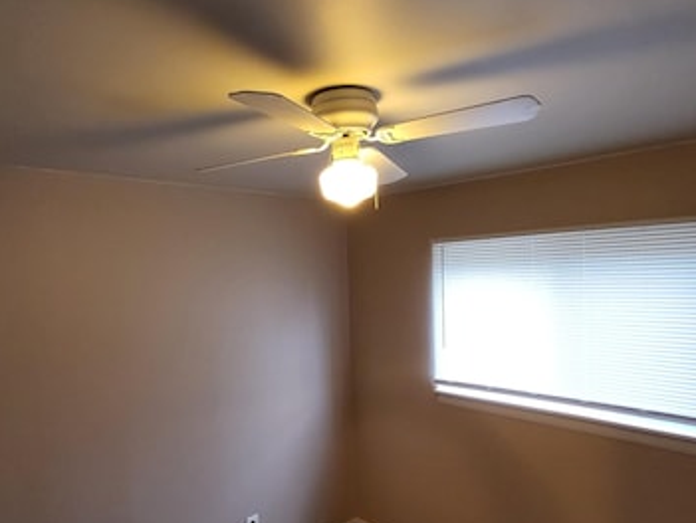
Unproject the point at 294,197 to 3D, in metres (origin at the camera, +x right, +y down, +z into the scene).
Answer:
(-0.36, -0.41, 3.27)

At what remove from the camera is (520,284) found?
9.28ft

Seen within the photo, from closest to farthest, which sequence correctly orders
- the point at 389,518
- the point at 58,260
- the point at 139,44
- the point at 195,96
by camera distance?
the point at 139,44, the point at 195,96, the point at 58,260, the point at 389,518

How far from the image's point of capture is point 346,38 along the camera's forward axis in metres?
1.18

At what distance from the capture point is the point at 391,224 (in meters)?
3.38

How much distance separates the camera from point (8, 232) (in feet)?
6.96

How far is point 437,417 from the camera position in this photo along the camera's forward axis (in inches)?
123

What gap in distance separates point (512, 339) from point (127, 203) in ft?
7.17

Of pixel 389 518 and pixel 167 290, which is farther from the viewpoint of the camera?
pixel 389 518

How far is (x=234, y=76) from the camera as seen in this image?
1341 millimetres

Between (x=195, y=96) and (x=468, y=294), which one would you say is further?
(x=468, y=294)

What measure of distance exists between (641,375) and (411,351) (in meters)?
1.28

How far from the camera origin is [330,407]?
3.46 metres

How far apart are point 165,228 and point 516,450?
88.2 inches

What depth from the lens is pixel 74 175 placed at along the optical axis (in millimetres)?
2325

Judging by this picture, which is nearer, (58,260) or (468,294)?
(58,260)

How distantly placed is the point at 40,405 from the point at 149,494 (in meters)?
0.75

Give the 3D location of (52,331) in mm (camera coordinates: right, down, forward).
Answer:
(-1365, 326, 2223)

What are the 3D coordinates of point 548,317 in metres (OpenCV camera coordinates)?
(1.04, 0.30, 2.73)

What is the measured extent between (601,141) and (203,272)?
6.72ft

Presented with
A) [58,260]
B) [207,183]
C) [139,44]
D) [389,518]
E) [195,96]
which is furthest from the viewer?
[389,518]

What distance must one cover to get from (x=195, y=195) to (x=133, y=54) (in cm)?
162

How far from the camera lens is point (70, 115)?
1574 mm
